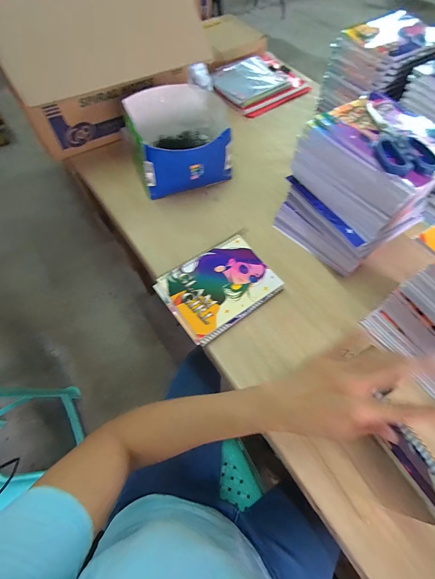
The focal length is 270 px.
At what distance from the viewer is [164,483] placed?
0.521 meters

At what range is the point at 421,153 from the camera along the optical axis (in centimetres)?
38.4

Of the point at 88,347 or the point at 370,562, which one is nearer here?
the point at 370,562

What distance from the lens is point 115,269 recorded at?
5.519 feet

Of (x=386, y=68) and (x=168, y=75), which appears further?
(x=168, y=75)

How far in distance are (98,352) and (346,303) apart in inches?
51.19

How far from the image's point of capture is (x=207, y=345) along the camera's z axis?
0.474m

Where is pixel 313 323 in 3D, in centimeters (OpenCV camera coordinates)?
(17.3, 6.1, 48.2)

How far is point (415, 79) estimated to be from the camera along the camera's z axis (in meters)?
0.538

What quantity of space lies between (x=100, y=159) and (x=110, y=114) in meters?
0.119

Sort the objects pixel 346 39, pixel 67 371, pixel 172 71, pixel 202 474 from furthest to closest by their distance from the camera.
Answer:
pixel 67 371 > pixel 172 71 > pixel 346 39 > pixel 202 474

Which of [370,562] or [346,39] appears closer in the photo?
[370,562]

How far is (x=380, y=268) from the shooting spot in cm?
68.6

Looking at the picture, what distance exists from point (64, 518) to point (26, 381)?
150.4 centimetres

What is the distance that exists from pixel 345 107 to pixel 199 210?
342 millimetres

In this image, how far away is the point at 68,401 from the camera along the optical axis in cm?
114.8

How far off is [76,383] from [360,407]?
1417 millimetres

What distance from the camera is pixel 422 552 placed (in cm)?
35.3

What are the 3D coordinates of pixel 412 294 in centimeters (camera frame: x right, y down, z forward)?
(28.1, 0.7, 38.9)

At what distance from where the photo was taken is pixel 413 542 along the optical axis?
35.6cm

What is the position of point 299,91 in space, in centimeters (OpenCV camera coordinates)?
(27.7, -66.7, 90.4)

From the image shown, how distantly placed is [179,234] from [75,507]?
1.659 feet

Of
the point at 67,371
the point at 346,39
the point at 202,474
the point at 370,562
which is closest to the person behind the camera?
the point at 370,562
